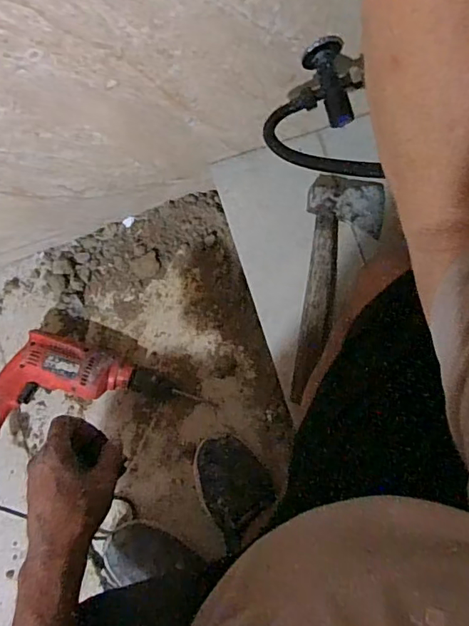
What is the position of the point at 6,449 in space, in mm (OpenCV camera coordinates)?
(-374, 224, 814)

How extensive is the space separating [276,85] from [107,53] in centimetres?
22.5

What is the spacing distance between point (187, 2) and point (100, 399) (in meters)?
0.597

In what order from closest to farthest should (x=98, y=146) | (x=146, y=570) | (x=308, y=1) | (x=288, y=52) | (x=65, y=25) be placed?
(x=65, y=25), (x=308, y=1), (x=288, y=52), (x=98, y=146), (x=146, y=570)

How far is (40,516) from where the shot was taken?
464 mm

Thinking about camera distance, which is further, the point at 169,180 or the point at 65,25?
the point at 169,180

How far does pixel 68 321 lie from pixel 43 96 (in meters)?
0.430

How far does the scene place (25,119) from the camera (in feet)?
1.696

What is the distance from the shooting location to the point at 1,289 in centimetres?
85.6

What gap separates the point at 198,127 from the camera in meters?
0.639

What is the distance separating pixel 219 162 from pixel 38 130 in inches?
10.79

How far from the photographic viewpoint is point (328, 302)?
0.703 meters

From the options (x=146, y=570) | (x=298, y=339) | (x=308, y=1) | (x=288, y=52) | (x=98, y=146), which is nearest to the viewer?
(x=308, y=1)

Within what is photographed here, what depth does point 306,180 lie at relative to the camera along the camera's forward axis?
730 millimetres

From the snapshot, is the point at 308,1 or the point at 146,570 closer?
the point at 308,1

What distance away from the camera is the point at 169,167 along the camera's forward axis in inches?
28.31

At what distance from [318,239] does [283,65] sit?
23.1cm

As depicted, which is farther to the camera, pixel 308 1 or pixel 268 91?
pixel 268 91

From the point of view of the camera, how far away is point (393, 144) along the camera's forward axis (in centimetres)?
28.6

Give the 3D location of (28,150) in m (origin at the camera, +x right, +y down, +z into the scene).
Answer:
(-0.236, -0.187, 0.570)

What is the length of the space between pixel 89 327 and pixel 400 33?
0.699m

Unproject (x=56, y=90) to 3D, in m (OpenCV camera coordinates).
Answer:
(-0.174, -0.218, 0.487)

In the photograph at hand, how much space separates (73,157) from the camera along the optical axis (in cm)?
61.6
